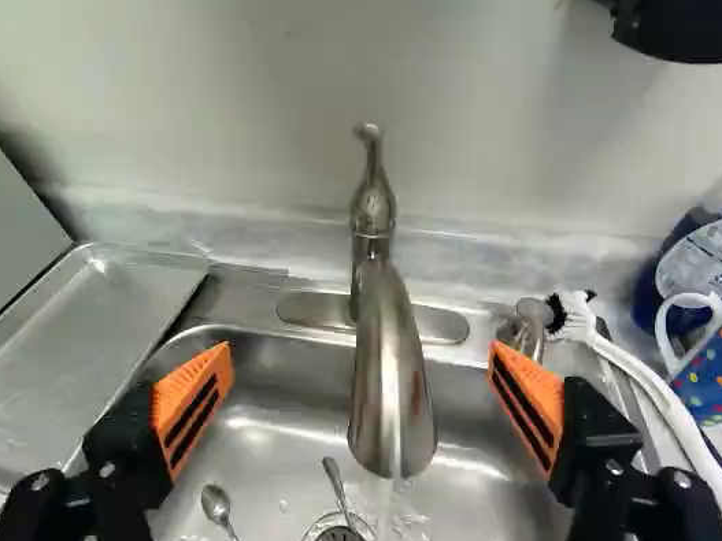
The pale label seen at column 703, row 258 has a depth from the camera of 32.7cm.
Pixel column 466, row 85 sits 33.3cm from the camera.
The distance from the camera to pixel column 99, row 470 is 9.9cm.
A straight line from the pale label seen at column 703, row 258 to pixel column 214, row 8 would be 54.8cm long.
Of pixel column 178, row 165 and pixel column 318, row 32, the one farther from the camera is pixel column 178, row 165.
The distance from the camera to pixel column 363, row 337 is 20.2cm.
